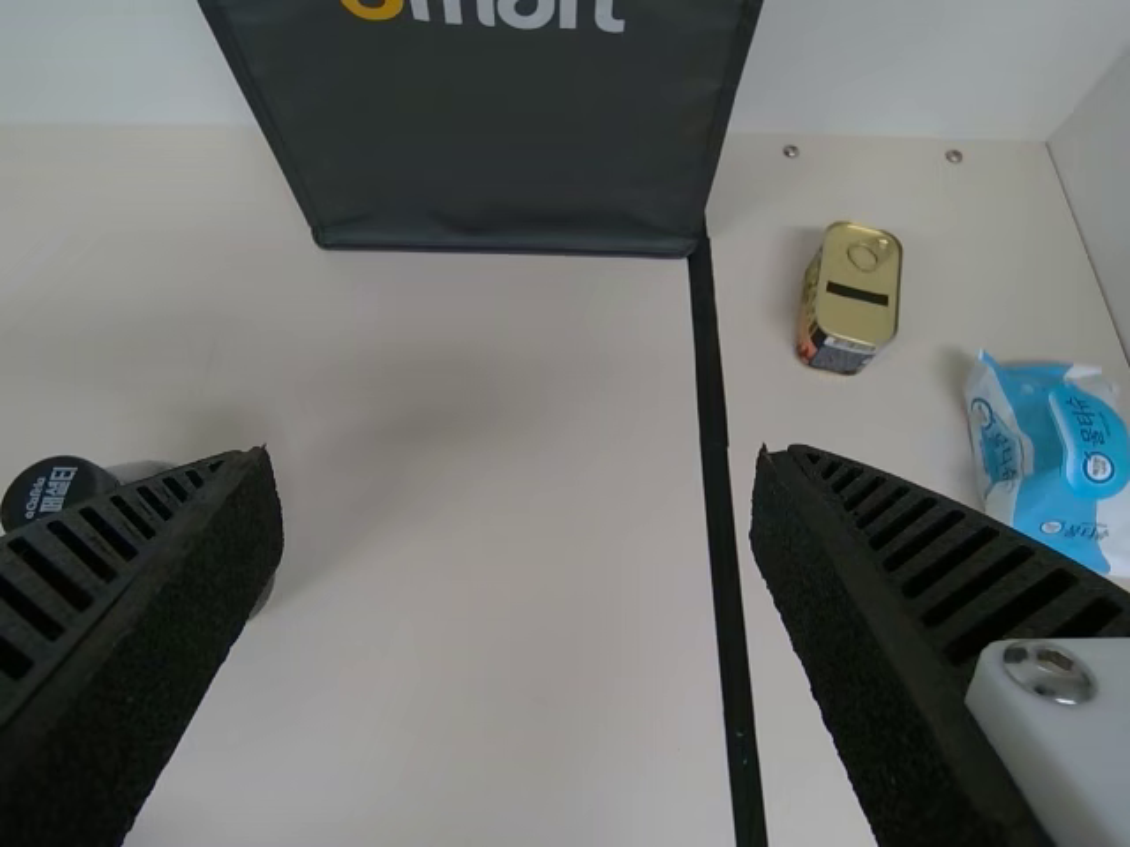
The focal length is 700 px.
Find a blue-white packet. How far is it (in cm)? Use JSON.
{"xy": [1046, 424], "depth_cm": 42.2}
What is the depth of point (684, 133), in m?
0.434
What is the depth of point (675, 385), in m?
0.492
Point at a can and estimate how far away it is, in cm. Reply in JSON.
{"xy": [853, 281], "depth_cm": 47.5}
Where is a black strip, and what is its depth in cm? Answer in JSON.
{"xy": [703, 313], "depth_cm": 51.7}
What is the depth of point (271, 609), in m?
0.422
